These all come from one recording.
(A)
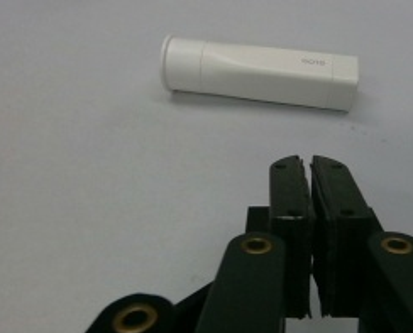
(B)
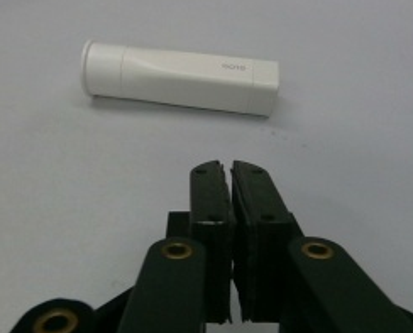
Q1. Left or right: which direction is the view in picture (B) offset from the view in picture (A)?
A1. Right.

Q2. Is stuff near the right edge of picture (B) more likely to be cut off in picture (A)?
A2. Yes.

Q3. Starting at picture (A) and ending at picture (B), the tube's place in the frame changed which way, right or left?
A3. Left.

